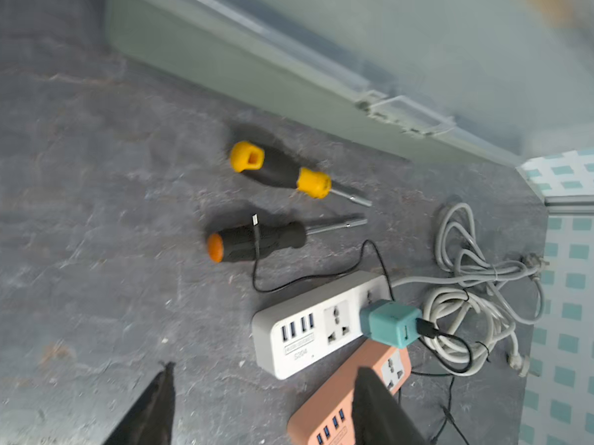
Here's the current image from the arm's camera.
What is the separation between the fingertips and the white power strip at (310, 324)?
roughly 0.220 m
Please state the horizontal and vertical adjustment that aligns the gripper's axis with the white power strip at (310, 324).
right by 0.046 m, then down by 0.140 m
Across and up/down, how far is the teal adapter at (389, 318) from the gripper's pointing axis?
right by 0.122 m, then down by 0.141 m
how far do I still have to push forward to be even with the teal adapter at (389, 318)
roughly 0.171 m
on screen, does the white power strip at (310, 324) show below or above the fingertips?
above
